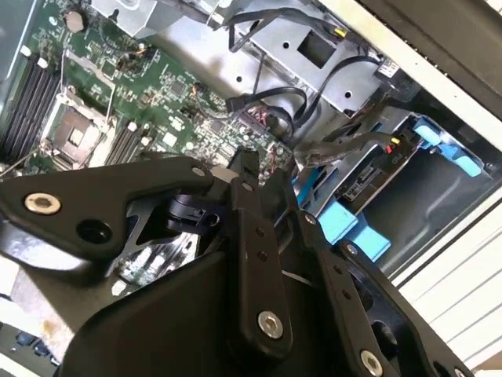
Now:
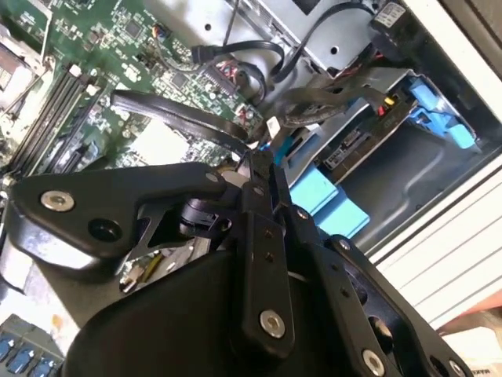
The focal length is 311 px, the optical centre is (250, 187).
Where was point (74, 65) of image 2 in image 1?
[131, 122]
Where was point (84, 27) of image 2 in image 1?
[138, 90]
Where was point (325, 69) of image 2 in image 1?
[341, 111]
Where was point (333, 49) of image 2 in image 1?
[347, 94]
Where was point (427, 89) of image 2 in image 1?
[428, 128]
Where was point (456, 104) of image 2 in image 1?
[459, 138]
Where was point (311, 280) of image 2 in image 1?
on the gripper
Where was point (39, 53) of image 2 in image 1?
[105, 115]
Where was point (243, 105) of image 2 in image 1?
[274, 143]
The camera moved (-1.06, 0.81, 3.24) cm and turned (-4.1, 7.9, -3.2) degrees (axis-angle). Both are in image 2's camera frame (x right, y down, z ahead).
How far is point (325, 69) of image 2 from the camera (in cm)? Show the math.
In image 1: (341, 111)
Lens distortion: small
With the camera's turn undone = (341, 111) rotated by (4.1, -7.9, 3.2) degrees = (302, 94)
Shift in y = 94 - 69 = 25 px
Pixels from centre = 94 - 187 = -93 px
Depth = (focal length * move down - pixels from centre * move ahead) / shift = (311 * 0.81 - (-93) * 3.24) / 25 = (251.91 - (-301.32)) / 25 = 553.23 / 25 = 22.1 cm
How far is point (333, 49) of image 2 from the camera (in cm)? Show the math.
In image 1: (347, 94)
Lens distortion: small
With the camera's turn undone = (347, 94) rotated by (4.1, -7.9, 3.2) degrees = (309, 77)
Shift in y = 77 - 49 = 28 px
Pixels from centre = 77 - 187 = -110 px
Depth = (focal length * move down - pixels from centre * move ahead) / shift = (311 * 0.81 - (-110) * 3.24) / 28 = (251.91 - (-356.4)) / 28 = 608.31 / 28 = 21.7 cm
